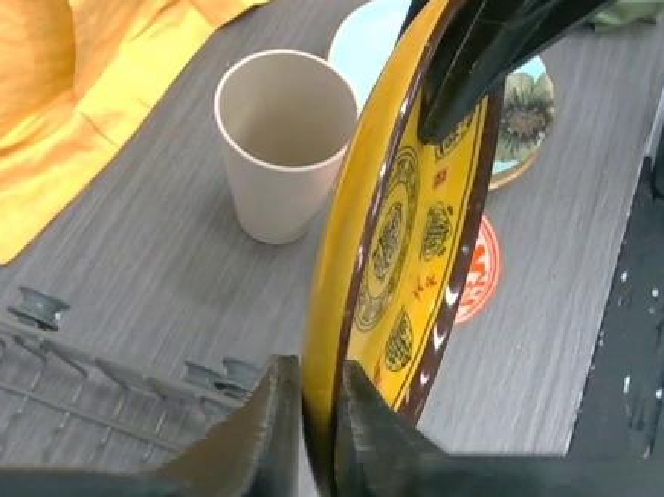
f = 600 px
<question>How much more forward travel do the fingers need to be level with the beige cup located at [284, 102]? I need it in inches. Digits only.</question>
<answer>11</answer>
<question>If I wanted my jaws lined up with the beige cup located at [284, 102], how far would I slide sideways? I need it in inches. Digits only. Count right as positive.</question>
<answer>-1</answer>
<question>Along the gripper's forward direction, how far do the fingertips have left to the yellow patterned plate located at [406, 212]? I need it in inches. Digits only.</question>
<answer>3</answer>
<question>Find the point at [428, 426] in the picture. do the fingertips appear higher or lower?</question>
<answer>Higher</answer>
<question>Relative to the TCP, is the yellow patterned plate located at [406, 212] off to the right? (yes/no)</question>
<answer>Yes</answer>
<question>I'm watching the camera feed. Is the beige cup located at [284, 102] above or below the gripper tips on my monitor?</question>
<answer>Above</answer>
